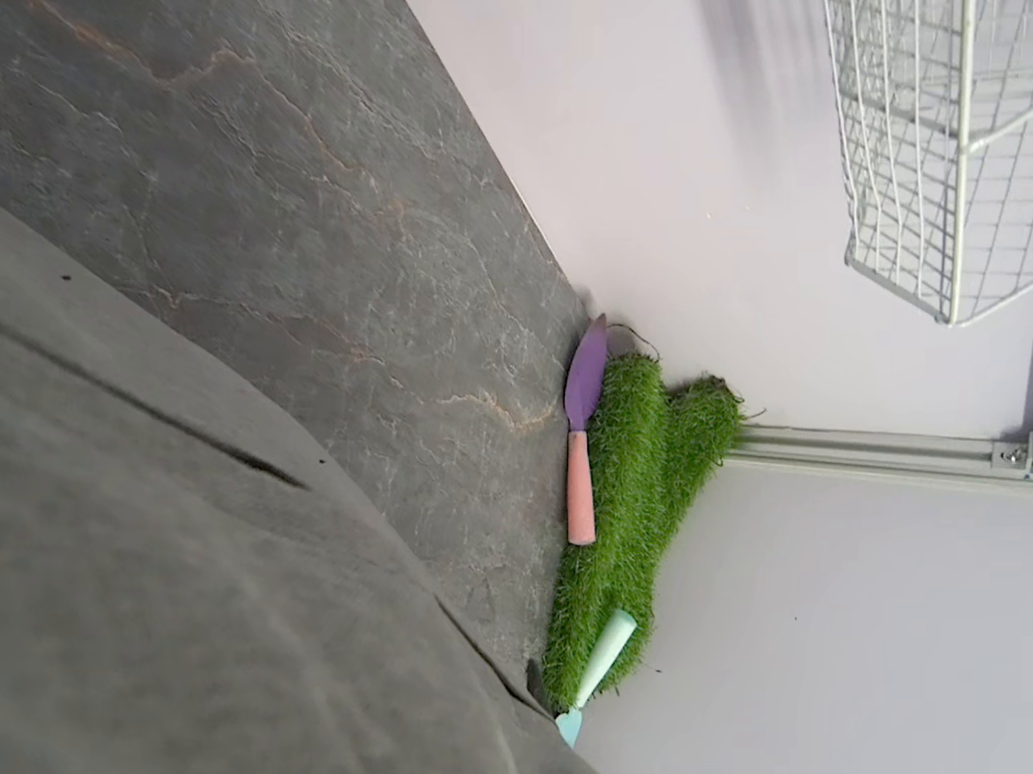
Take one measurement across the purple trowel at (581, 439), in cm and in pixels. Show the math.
Actual size ≈ 19.9 cm
Edge pixels: (575, 544), (589, 327)
Size in the image = √((589 - 575)² + (544 - 327)²) = 217 px
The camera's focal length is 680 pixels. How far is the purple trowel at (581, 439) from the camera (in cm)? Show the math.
Depth = focal length × actual size / size in the image = 680 × 19.9 / 217 = 62.4 cm
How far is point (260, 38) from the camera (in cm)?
35.7
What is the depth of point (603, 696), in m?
0.798
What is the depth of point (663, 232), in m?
0.581
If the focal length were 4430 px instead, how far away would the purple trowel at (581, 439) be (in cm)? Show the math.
Depth = focal length × actual size / size in the image = 4430 × 19.9 / 217 = 406.3 cm
